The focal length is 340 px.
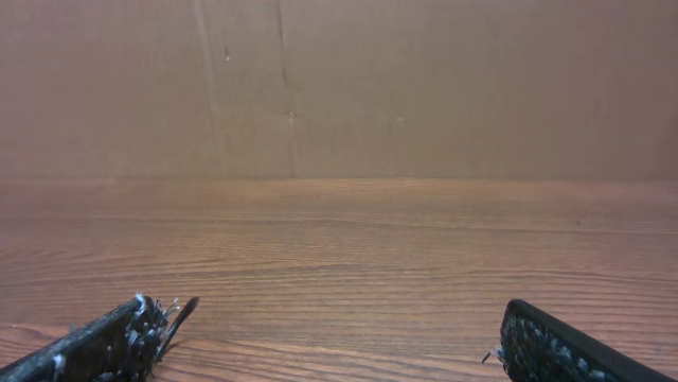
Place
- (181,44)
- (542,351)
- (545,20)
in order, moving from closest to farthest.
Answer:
(542,351) → (545,20) → (181,44)

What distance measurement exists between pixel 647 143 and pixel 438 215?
0.38 m

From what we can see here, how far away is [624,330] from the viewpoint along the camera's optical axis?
303 mm

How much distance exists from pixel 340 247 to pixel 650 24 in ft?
1.79

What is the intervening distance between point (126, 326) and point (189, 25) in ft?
2.01

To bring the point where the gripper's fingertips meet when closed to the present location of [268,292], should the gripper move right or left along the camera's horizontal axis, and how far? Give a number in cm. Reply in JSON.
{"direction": "left", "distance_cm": 7.3}

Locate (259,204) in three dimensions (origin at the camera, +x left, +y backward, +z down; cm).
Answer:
(12.6, -56.5, 2.4)

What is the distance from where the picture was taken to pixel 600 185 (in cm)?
55.7

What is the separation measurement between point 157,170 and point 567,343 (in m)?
0.75

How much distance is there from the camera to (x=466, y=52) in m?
0.54

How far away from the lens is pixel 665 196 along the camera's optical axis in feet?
1.67

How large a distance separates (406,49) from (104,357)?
0.56 m

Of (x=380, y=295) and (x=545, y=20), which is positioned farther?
(x=545, y=20)

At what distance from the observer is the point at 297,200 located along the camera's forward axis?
0.57m

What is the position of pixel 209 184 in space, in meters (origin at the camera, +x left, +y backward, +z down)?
(0.240, -0.651, -0.010)

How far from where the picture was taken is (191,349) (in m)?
0.31

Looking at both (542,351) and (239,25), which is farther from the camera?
(239,25)

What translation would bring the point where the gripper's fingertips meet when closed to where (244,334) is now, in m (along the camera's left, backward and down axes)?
(0.086, -0.228, 0.102)

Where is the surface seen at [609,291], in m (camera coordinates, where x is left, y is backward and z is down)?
(-0.278, -0.346, 0.103)

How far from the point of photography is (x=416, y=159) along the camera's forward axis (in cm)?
61.4

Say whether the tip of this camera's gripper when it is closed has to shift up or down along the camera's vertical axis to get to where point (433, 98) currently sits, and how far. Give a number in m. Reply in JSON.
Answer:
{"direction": "up", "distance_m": 0.186}

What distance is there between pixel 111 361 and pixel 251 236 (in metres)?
0.41

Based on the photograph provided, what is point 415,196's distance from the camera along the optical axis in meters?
0.56

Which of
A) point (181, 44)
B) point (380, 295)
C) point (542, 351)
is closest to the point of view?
point (542, 351)

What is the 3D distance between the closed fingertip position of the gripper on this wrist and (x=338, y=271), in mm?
310

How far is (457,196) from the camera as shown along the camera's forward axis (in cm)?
55.0

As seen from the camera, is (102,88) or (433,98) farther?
(102,88)
